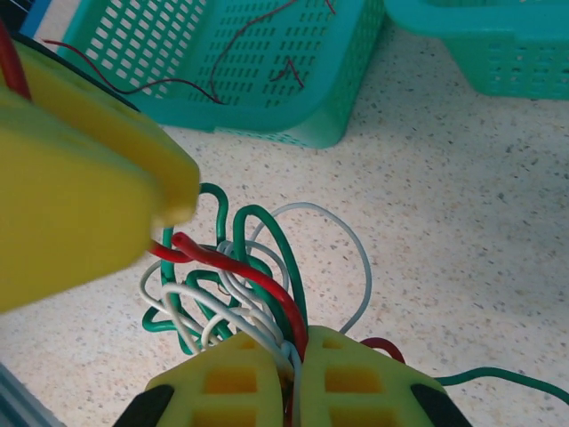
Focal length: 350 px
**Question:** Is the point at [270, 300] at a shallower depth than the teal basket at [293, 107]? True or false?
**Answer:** true

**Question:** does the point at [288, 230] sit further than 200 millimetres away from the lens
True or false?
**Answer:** true

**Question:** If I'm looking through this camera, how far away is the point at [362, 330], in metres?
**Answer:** 0.225 metres

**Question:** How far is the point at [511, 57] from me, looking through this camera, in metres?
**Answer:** 0.171 metres

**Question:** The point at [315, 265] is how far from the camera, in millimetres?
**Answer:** 252 millimetres

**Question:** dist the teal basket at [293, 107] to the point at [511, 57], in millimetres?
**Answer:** 112 millimetres

